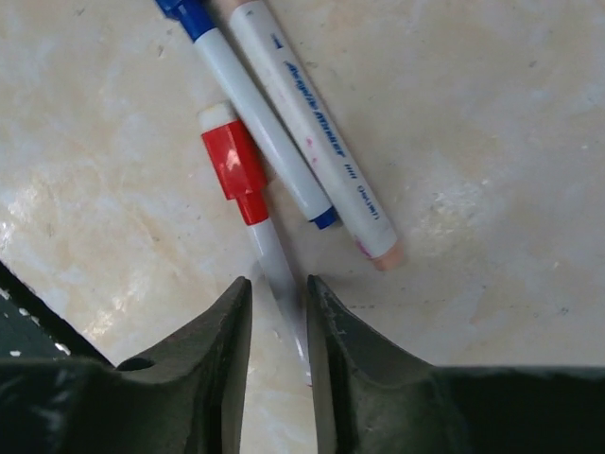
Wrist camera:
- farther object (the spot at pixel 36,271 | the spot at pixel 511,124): The spot at pixel 36,271
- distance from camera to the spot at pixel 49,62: 143 mm
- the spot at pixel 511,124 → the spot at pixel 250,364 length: 129 mm
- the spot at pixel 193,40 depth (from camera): 127 mm
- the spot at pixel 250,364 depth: 167 mm
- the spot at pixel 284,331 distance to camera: 160 mm
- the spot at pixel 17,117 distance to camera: 151 mm
